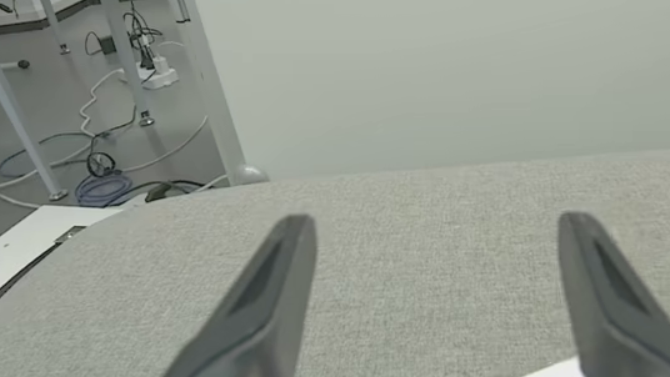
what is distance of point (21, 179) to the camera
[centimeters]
Approx. 148.1 centimeters.
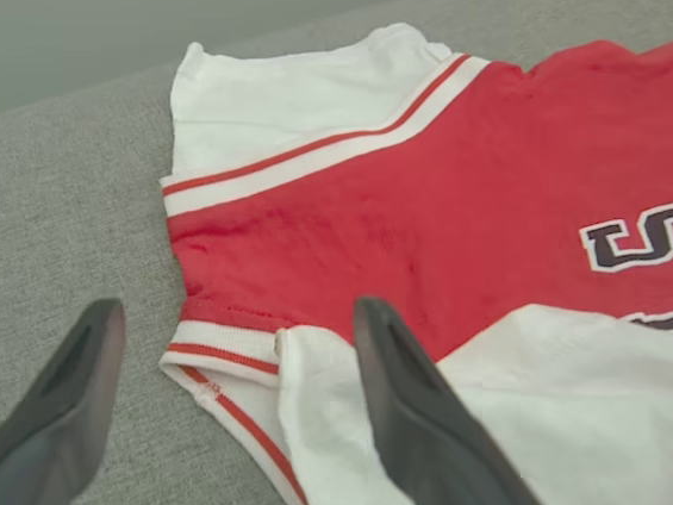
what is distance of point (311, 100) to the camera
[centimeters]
Approx. 27.9 centimeters.
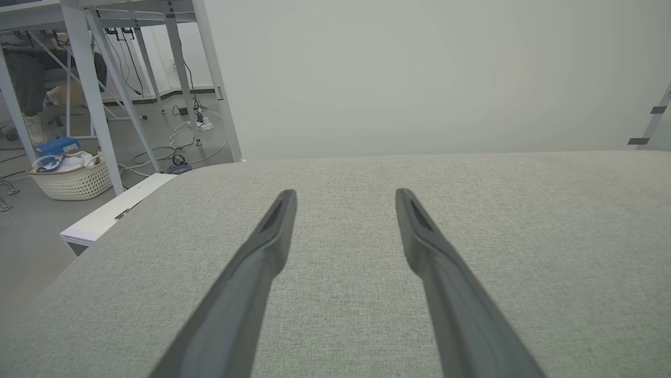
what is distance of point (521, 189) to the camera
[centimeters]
Approx. 34.6 centimeters.
